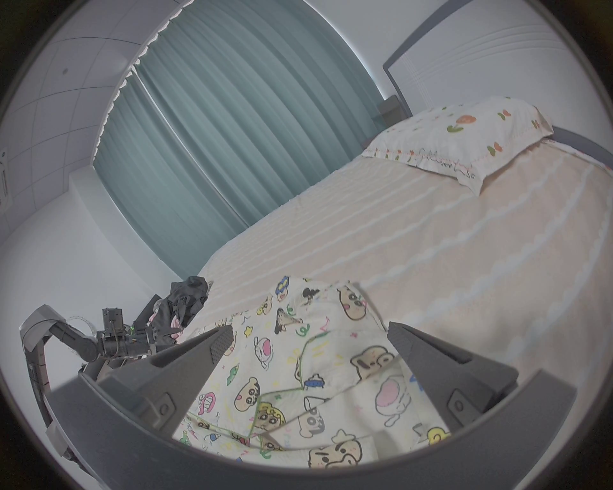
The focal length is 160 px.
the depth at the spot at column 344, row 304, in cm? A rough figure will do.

The depth is 18 cm.

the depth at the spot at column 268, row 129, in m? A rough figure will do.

I'd say 1.16 m.

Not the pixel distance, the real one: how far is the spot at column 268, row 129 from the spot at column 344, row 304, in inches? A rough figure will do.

Around 57 in, point to point.

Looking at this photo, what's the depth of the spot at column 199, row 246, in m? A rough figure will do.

Looks like 1.81 m.

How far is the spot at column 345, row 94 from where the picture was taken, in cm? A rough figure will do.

It's 101 cm away.

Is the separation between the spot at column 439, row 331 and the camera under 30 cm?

Yes

